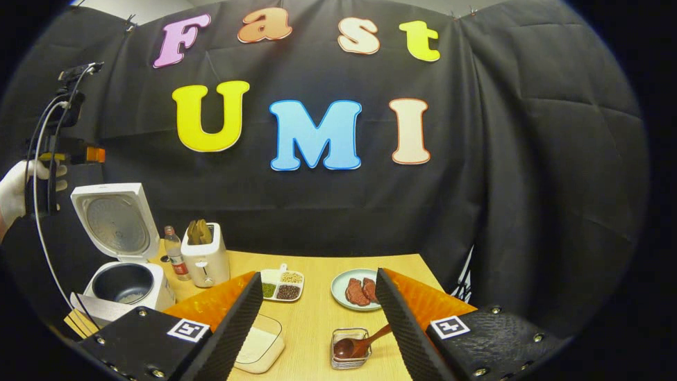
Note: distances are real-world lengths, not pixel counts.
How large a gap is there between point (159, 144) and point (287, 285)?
794mm

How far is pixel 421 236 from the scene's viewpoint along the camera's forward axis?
923mm

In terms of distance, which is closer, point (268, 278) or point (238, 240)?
point (268, 278)

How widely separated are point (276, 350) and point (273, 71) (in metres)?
0.972

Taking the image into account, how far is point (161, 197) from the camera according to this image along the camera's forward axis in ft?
2.440

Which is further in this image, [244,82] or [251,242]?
[251,242]

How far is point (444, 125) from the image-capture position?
2.750 ft

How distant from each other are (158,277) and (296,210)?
1.879 feet

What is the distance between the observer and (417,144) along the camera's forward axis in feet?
2.756

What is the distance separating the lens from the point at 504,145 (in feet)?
2.285

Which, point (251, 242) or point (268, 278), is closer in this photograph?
point (268, 278)

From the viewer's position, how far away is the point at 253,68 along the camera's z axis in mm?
690

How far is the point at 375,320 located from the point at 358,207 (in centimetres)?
49.7

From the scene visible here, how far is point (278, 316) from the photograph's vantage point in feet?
1.583

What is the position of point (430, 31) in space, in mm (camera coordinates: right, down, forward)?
(473, -846, 744)

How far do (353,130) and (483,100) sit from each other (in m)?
0.618

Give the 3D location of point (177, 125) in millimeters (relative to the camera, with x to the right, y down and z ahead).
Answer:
(-630, -286, 684)

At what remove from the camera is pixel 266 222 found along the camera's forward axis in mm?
847

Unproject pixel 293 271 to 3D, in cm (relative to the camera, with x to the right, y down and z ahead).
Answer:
(-14.2, 30.3, 68.2)

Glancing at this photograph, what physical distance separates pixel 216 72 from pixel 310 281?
0.928 m

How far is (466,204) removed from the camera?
843 millimetres
